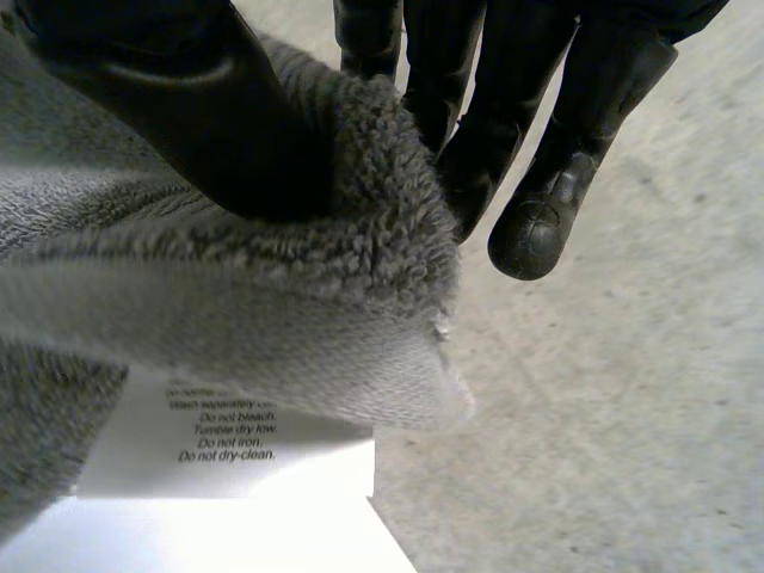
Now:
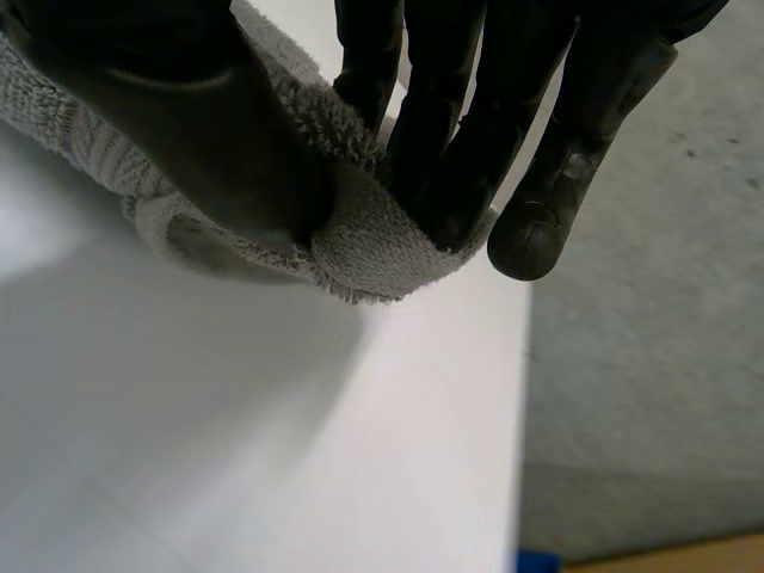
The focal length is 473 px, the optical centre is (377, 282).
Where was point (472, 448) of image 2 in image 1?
out of view
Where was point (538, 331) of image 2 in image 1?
out of view
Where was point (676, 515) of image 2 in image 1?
out of view
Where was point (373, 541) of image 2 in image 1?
out of view
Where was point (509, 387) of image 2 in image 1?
out of view
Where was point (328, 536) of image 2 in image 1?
out of view
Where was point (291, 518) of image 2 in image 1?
out of view
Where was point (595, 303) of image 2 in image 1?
out of view
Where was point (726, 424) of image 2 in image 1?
out of view
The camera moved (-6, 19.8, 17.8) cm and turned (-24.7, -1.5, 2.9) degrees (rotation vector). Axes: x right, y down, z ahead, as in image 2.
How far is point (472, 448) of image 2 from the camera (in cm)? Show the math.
Match in image 1: out of view, so can't triangulate
Depth by eye ≈ 28.9 cm
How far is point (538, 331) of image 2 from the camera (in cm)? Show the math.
Match in image 1: out of view, so can't triangulate
Depth by eye ≈ 68.4 cm
